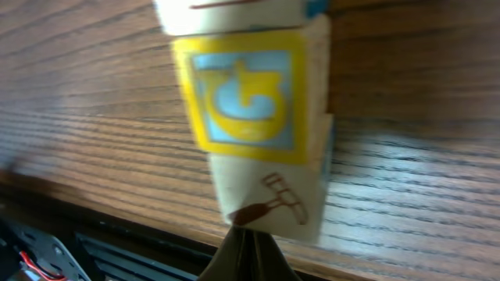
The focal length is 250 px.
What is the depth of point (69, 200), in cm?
20.7
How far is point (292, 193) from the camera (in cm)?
6.7
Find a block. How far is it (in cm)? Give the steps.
Position in the image: (252, 75)
Edges: (250, 32), (271, 161)
Apparent size = sqrt((271 - 250)^2 + (161 - 32)^2) = 131 px
Real size: about 3.0 cm
Depth = focal length * real size / apparent size = 250 * 3.0 / 131 = 5.7 cm
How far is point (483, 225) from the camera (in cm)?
8.2
